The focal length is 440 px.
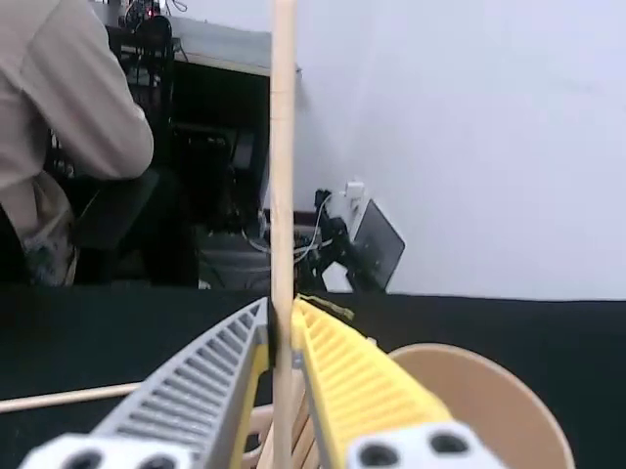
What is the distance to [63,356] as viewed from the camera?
1.197 feet

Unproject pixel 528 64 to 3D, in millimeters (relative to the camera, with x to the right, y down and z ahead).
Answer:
(440, -319, 868)

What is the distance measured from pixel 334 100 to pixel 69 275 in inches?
45.01

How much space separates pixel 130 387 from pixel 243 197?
1.414 m

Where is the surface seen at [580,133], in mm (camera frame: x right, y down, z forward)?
(476, -163, 763)

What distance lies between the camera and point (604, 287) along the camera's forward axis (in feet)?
2.356

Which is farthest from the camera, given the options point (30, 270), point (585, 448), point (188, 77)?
point (188, 77)

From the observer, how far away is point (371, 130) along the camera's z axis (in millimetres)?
1450

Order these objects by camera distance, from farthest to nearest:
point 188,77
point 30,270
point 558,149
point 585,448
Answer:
point 188,77, point 558,149, point 30,270, point 585,448

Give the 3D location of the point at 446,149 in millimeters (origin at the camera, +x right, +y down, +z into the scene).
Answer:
(354, -196, 1093)

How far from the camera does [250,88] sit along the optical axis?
145.7 centimetres

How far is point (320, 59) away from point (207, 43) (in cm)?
38.0

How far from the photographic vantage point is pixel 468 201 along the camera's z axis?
101.4 centimetres

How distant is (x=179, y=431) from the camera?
0.079 meters

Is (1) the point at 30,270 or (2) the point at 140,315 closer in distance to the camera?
(2) the point at 140,315

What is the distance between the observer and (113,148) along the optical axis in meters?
0.643

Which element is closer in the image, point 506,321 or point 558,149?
point 506,321

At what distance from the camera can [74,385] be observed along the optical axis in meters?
0.347

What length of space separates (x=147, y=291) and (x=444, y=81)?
37.07 inches

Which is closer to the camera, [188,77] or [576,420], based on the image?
[576,420]

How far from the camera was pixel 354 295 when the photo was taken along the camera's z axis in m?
0.505

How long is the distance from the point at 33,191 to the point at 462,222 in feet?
2.778

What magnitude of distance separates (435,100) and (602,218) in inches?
21.21
